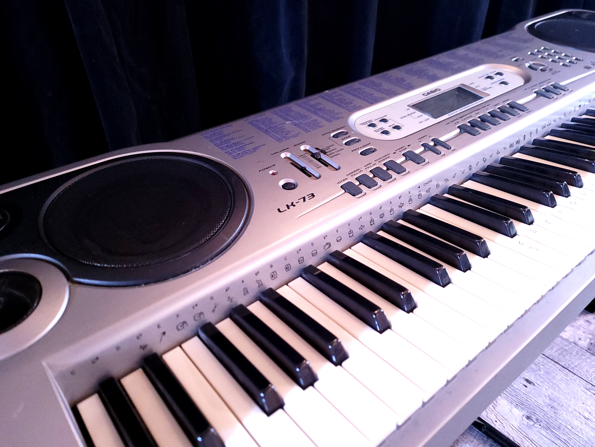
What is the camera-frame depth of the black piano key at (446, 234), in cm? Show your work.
Edge pixels: (403, 212), (489, 250)
Physical span across the view ≈ 8.3 cm
Apparent span = √((489 - 403)² + (250 - 212)²) = 94 px
Focal length ≈ 450 px
Distance = focal length · physical span / apparent span = 450 · 8.3 / 94 = 39.7 cm
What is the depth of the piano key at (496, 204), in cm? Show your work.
Edge pixels: (448, 187), (534, 219)
Physical span across the view ≈ 8.8 cm
Apparent span = √((534 - 448)² + (219 - 187)²) = 92 px
Distance = focal length · physical span / apparent span = 450 · 8.8 / 92 = 43.0 cm
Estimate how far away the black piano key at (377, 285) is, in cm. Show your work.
Edge pixels: (330, 253), (416, 307)
Physical span across the view ≈ 8.0 cm
Apparent span = √((416 - 330)² + (307 - 253)²) = 102 px
Distance = focal length · physical span / apparent span = 450 · 8.0 / 102 = 35.3 cm
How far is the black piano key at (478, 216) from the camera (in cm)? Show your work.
Edge pixels: (431, 197), (516, 231)
Physical span across the view ≈ 8.6 cm
Apparent span = √((516 - 431)² + (231 - 197)²) = 92 px
Distance = focal length · physical span / apparent span = 450 · 8.6 / 92 = 42.1 cm
